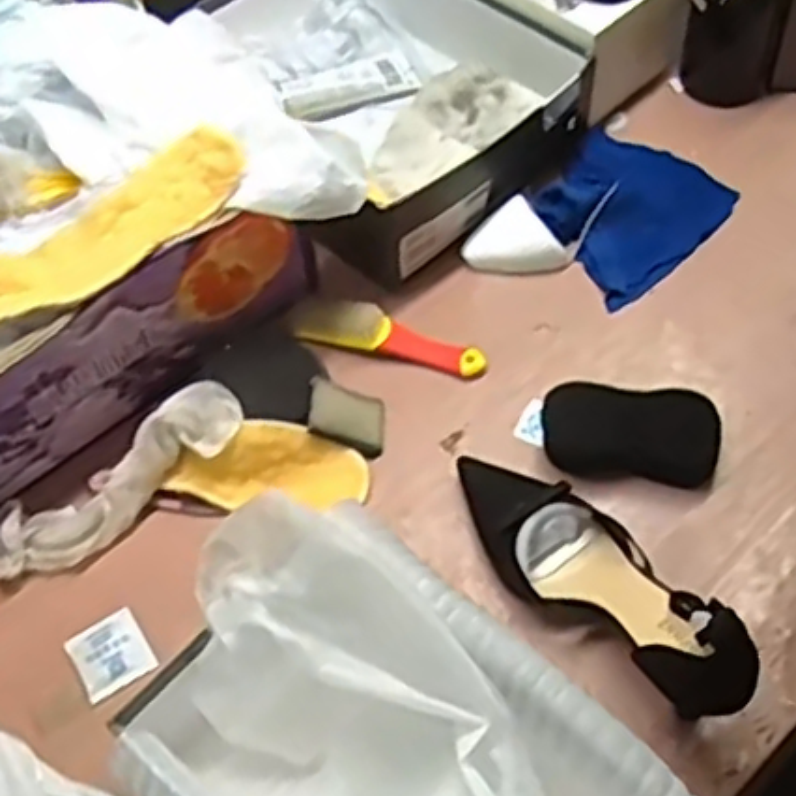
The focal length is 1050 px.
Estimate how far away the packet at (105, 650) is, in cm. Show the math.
Endpoints: (77, 674), (144, 635)
True span ~ 5.0 cm
Apparent span = sqrt((144 - 77)**2 + (674 - 635)**2) = 78 px
Depth = focal length * true span / apparent span = 1050 * 5.0 / 78 = 67.3 cm
